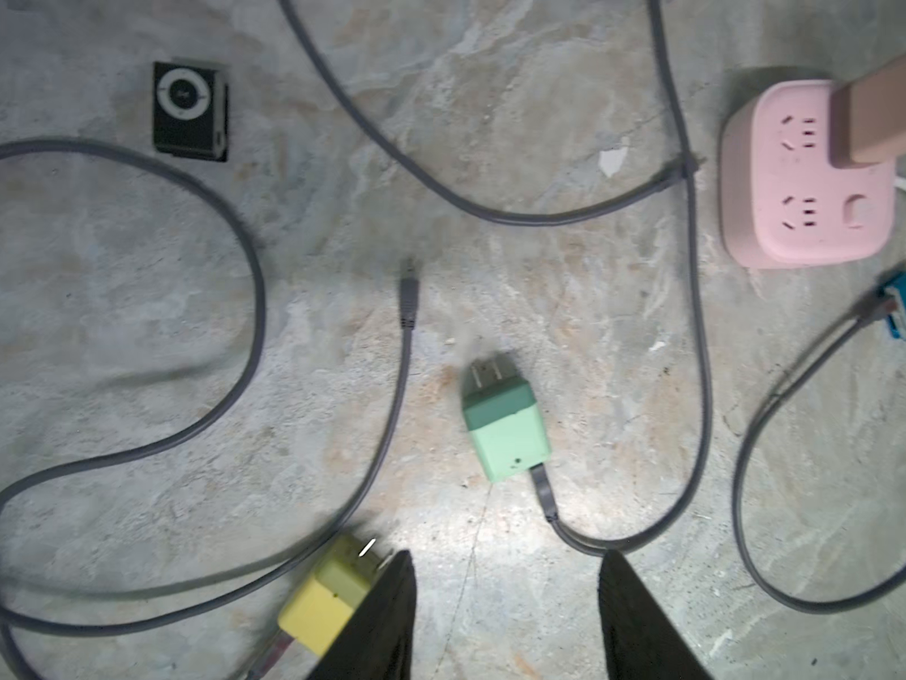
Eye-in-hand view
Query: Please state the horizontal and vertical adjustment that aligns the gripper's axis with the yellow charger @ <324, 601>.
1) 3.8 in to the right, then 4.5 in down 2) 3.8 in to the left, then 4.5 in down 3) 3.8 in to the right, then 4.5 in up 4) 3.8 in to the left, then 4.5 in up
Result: 2)
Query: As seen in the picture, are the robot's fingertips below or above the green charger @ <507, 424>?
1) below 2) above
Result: 1)
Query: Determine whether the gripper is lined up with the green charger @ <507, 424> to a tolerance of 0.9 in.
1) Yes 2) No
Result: 2)
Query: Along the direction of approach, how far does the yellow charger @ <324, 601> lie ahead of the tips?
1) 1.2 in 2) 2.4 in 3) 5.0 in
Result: 2)
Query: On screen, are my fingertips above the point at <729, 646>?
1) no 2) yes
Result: 2)
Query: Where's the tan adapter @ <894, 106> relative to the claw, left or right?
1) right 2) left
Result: 1)
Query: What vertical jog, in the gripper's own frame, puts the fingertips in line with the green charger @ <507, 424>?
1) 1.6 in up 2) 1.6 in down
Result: 2)
